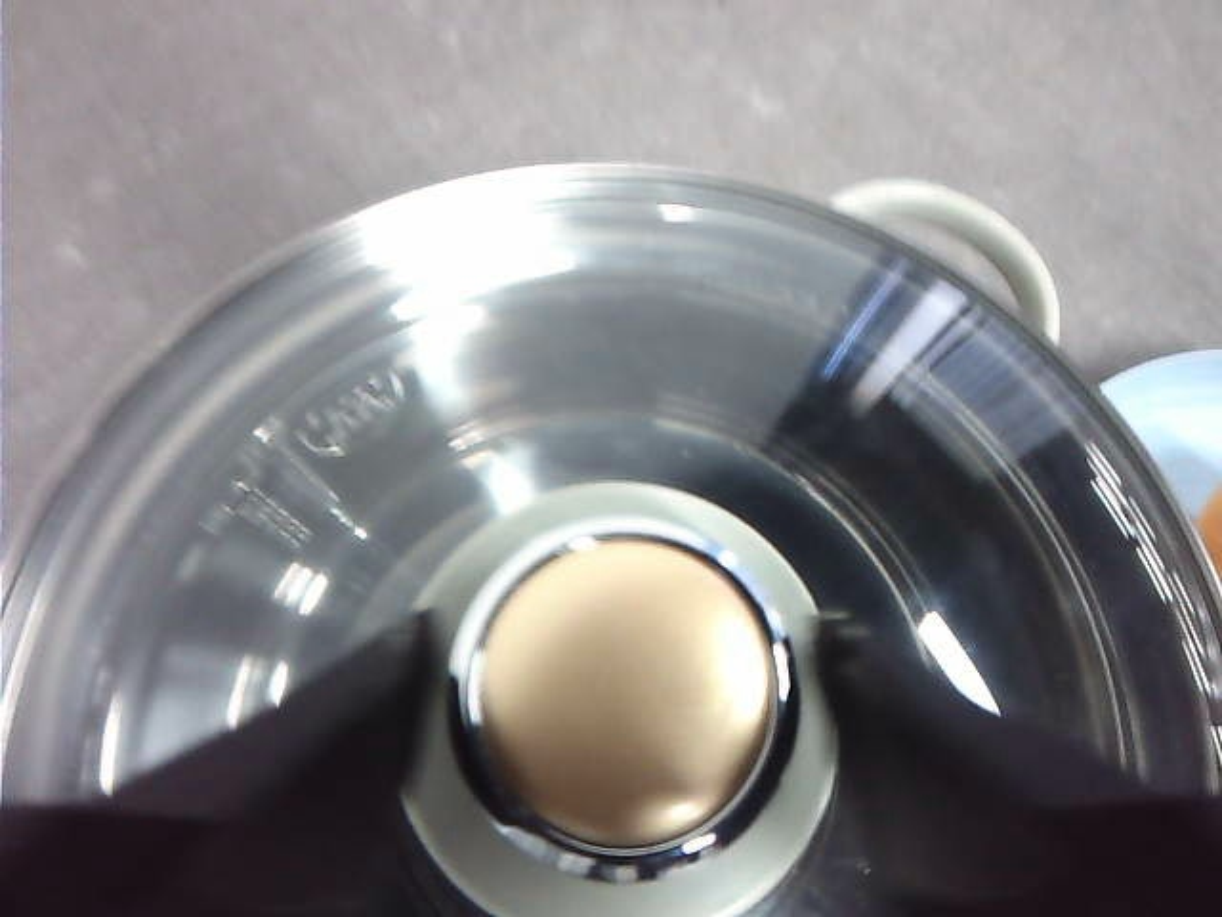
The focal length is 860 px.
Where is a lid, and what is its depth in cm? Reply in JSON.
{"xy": [485, 344], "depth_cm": 20.3}
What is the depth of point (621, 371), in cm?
21.2
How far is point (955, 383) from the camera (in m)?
0.195
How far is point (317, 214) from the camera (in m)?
0.359
